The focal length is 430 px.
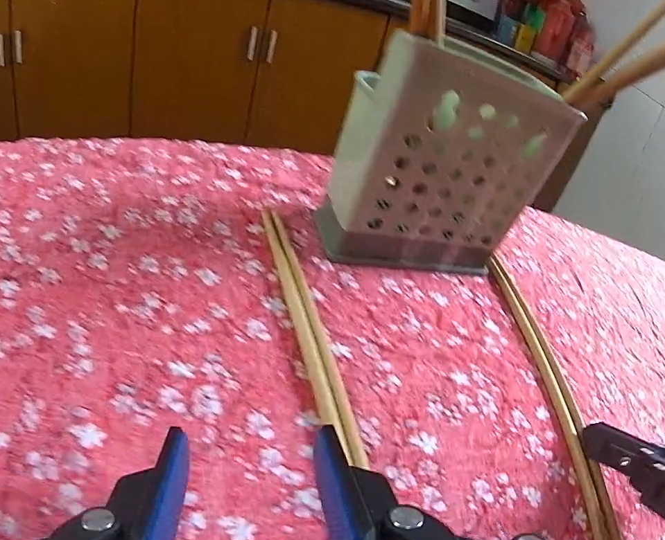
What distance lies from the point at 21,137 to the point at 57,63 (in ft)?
0.947

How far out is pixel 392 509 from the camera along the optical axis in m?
0.076

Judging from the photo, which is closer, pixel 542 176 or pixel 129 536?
pixel 129 536

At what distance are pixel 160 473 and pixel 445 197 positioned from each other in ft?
0.716

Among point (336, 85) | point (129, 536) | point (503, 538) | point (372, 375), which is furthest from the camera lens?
point (336, 85)

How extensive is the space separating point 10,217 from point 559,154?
1.143ft

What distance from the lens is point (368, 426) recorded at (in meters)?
0.182

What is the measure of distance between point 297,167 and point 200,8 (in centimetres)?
101.6

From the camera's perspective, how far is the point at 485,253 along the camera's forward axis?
29.6cm

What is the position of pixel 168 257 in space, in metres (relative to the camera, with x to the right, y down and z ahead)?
(-0.090, -0.008, 0.225)

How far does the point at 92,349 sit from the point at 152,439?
0.054 metres

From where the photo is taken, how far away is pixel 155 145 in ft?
1.030

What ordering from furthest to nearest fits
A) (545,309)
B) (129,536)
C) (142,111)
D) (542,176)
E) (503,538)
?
(142,111) → (545,309) → (542,176) → (503,538) → (129,536)

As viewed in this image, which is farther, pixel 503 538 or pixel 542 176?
pixel 542 176

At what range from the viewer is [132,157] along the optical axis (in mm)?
290

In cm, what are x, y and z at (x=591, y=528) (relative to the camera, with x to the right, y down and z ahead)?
(15.2, 13.0, 17.1)

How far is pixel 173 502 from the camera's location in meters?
0.080

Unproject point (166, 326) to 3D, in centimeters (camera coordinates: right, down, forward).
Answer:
(-7.8, 2.6, 18.9)

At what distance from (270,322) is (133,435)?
90 mm

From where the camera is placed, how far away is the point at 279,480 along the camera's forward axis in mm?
150

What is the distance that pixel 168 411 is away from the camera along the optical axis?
6.16 inches

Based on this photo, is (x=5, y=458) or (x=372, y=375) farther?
(x=372, y=375)

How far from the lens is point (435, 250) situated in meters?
0.279
